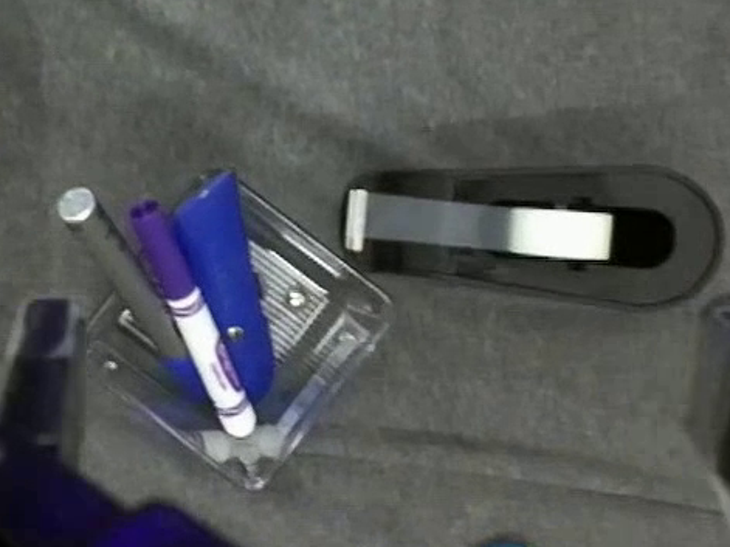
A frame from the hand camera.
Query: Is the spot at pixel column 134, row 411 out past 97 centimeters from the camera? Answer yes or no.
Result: No.
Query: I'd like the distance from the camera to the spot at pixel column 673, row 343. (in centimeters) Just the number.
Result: 58
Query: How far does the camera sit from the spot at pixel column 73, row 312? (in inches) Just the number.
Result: 6
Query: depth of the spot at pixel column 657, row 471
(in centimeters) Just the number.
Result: 59
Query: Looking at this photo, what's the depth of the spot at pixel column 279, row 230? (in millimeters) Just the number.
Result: 542
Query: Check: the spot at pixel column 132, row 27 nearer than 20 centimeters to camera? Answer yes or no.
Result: No.
